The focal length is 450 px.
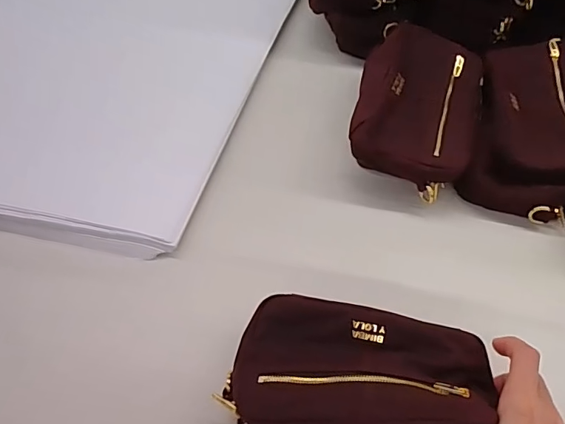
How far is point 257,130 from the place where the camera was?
582mm

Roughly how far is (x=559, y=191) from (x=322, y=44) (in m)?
0.416

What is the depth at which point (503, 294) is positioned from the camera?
46.6cm

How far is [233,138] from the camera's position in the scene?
57.2 centimetres

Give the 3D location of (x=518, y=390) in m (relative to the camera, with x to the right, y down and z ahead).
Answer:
(0.166, 0.125, 0.297)

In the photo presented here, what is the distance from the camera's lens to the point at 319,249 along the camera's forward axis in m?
0.513

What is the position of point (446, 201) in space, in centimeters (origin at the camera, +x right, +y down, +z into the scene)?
(18.7, -1.1, 49.8)

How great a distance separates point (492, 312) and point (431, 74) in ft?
0.910

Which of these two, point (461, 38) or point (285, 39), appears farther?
point (285, 39)

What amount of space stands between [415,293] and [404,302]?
16 mm

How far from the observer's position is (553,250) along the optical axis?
17.68 inches

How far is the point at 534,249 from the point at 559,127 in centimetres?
13.5

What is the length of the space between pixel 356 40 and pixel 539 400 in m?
0.552

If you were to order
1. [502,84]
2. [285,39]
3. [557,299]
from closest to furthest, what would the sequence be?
1. [557,299]
2. [502,84]
3. [285,39]

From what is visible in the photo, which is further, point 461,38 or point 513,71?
point 461,38

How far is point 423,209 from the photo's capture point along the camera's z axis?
505 millimetres

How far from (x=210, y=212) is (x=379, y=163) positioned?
0.192 metres

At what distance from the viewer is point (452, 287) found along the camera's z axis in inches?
19.25

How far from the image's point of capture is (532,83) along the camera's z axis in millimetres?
512

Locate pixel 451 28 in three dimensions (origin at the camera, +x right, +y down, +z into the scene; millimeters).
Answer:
(237, -254, 623)

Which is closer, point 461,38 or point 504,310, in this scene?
point 504,310

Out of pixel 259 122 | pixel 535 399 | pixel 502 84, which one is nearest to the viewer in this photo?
pixel 535 399

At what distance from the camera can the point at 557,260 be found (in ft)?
1.464
